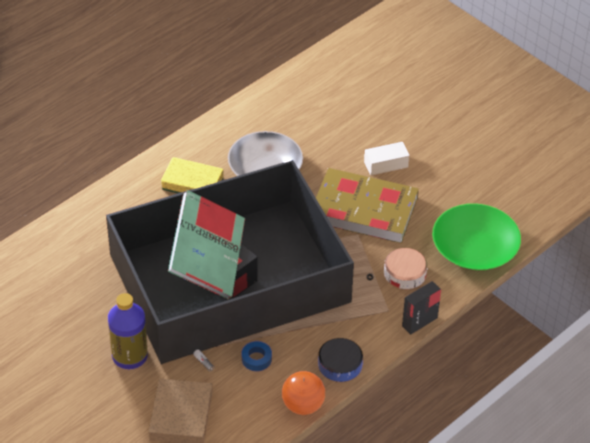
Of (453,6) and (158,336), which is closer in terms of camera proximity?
(158,336)

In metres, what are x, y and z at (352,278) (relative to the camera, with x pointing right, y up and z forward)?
(0.112, -0.110, 3.224)

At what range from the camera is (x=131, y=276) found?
3.195 metres

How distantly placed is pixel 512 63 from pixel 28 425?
140.8cm

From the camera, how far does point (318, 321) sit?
10.650 ft

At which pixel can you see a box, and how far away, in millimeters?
[421,307], 3189 millimeters

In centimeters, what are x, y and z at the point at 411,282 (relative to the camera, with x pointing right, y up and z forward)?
(23.1, -12.1, 329.0)

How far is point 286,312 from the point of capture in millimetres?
3215

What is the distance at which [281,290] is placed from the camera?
10.366 ft

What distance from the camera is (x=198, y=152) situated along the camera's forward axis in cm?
355.7

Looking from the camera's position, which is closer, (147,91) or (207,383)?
(207,383)

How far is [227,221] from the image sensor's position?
10.724 ft

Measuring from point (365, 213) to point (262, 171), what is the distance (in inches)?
9.15

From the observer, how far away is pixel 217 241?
3226 millimetres

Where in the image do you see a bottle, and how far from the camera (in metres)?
[127,333], 3.085 metres

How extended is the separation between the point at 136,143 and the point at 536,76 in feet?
4.739

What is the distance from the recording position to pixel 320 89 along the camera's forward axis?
3694 mm

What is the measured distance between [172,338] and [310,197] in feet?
1.375

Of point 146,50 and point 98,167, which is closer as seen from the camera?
point 98,167
